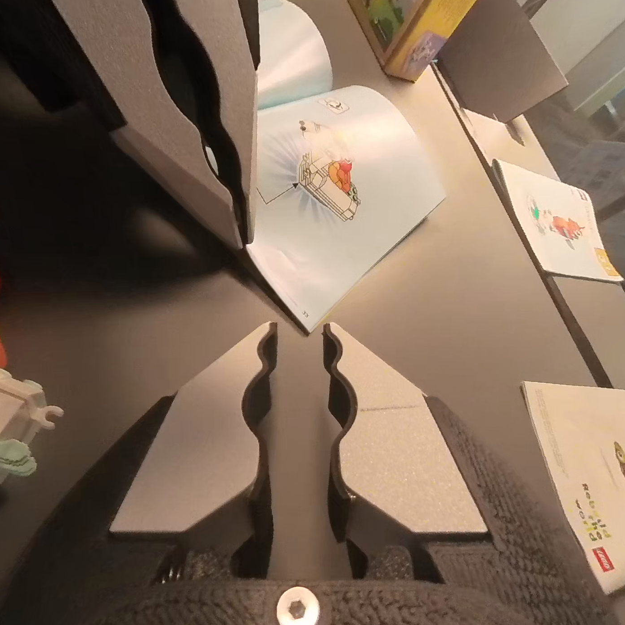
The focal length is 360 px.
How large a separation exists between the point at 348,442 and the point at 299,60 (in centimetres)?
25.3

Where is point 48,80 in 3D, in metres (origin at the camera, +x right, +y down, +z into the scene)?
(-0.092, -0.078, 0.135)

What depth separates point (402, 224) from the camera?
9.94 inches

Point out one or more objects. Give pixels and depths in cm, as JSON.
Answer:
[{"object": "lifted page", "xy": [360, 217], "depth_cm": 23.0}]

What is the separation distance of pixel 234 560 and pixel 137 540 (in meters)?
0.076

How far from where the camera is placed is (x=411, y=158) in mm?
280

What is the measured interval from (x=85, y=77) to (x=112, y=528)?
12.4 cm

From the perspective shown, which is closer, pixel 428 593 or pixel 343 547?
pixel 428 593

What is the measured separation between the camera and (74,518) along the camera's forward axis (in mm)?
61

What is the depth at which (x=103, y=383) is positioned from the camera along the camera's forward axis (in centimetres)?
12.4

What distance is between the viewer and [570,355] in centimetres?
30.4

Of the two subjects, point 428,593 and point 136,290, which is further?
point 136,290

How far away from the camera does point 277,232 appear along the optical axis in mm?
191

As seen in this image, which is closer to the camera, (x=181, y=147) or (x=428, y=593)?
(x=428, y=593)

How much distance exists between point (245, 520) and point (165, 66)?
0.173m

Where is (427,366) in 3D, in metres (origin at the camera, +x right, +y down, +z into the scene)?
(0.067, 0.033, 0.212)

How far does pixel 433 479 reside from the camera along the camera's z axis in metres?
0.070

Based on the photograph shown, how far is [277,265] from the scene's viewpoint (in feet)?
0.603
